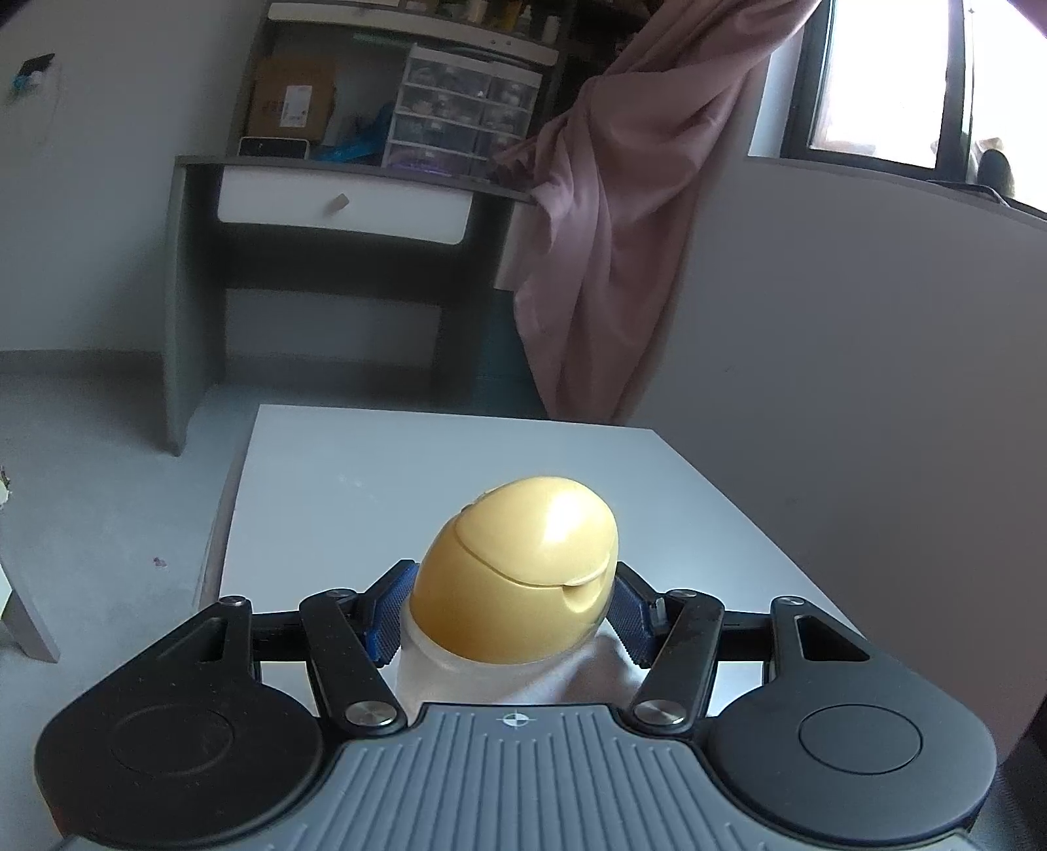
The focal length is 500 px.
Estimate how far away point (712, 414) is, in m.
0.99
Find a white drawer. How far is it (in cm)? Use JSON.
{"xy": [256, 196], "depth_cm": 80.7}
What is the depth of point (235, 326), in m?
1.36
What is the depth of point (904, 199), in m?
0.53
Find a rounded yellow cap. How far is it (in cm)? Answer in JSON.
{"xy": [514, 580], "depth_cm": 10.5}
